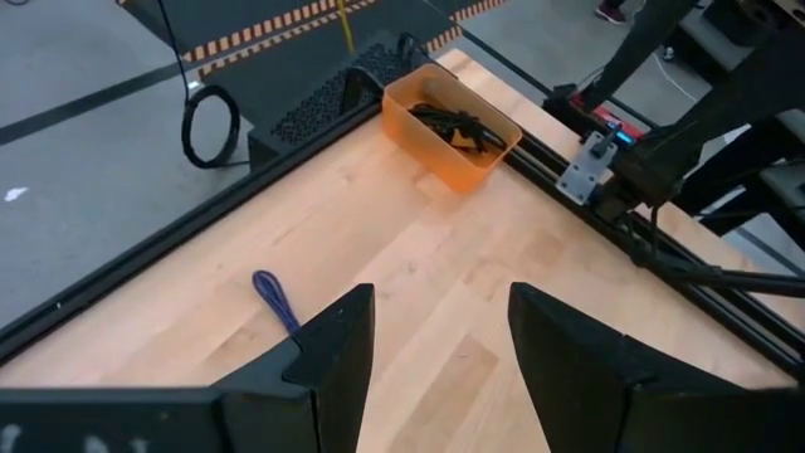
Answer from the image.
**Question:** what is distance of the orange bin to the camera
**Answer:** approximately 0.630 m

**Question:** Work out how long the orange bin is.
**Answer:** approximately 0.190 m

